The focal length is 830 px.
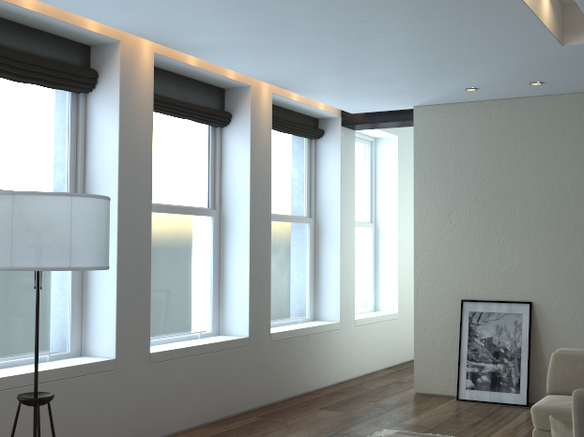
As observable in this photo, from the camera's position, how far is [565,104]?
26.2ft

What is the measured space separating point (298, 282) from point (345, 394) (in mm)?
1362

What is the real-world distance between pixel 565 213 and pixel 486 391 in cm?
188

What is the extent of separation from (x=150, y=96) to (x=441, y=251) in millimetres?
3609

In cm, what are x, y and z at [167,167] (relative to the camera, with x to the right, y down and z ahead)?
(-108, -44, 721)

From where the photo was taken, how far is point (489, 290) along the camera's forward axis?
27.2 ft

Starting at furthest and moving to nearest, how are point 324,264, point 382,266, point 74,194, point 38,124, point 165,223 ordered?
point 382,266 → point 324,264 → point 165,223 → point 38,124 → point 74,194

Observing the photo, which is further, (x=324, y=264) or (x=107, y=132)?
(x=324, y=264)

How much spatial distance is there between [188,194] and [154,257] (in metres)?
0.77

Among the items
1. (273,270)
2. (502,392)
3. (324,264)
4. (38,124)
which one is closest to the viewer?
(38,124)

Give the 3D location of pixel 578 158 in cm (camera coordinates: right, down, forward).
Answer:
(273, -57, 792)

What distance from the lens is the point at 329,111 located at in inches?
362

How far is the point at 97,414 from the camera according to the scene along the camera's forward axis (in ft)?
19.2

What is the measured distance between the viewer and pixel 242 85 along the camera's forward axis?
7.72 metres

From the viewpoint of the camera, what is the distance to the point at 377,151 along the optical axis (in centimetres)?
1115

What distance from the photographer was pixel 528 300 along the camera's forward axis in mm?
8104

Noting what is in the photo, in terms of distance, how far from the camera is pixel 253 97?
7.78m

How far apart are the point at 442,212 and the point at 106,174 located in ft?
12.4

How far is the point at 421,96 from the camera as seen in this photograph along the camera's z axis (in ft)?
26.8

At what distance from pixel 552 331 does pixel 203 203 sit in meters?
3.54

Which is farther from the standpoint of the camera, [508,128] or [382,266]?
[382,266]

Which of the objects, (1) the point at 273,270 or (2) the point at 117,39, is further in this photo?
(1) the point at 273,270

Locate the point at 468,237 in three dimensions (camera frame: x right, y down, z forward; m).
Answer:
(1.79, 0.19, 8.40)
